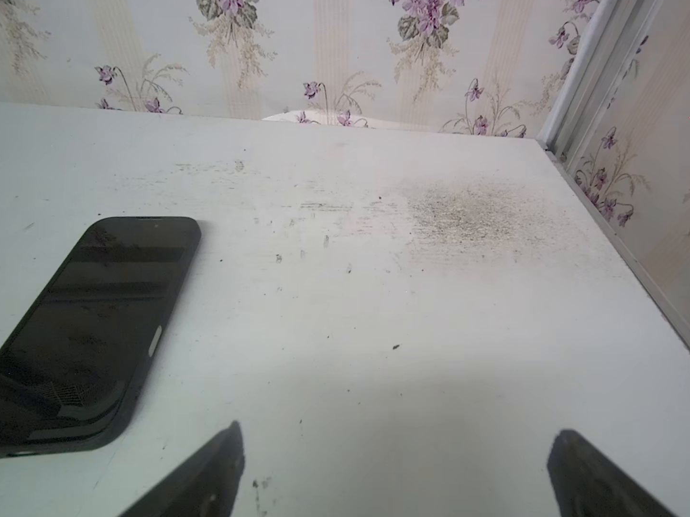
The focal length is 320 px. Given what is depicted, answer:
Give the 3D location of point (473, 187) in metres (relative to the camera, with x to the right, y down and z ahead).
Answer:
(0.137, -0.070, 0.322)

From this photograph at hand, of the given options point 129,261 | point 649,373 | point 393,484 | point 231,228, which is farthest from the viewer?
point 231,228

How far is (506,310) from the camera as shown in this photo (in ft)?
0.725

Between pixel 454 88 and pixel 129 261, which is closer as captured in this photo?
pixel 129 261

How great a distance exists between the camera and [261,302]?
0.758 feet

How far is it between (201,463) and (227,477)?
14mm

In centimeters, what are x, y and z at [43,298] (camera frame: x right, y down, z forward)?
(-18.0, 2.3, 22.8)

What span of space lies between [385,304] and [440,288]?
45mm

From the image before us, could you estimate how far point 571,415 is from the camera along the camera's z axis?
171mm

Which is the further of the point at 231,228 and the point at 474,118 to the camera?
the point at 474,118

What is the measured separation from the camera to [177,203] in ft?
0.992

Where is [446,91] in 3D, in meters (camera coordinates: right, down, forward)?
(0.137, -0.206, 0.411)

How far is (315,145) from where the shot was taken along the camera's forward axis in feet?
1.218

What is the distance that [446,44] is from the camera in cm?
38.0

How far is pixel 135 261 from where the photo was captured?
0.808 ft

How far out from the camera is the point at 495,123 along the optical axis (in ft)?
1.413

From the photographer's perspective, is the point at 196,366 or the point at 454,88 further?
the point at 454,88

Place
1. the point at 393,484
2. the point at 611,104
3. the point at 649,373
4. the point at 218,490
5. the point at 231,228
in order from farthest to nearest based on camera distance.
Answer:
the point at 611,104 → the point at 231,228 → the point at 649,373 → the point at 393,484 → the point at 218,490

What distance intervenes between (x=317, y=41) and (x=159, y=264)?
11.83 inches

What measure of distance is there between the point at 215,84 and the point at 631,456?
511mm

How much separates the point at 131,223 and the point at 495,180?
1.094 feet

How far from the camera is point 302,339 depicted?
212mm

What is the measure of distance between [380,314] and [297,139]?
9.48 inches
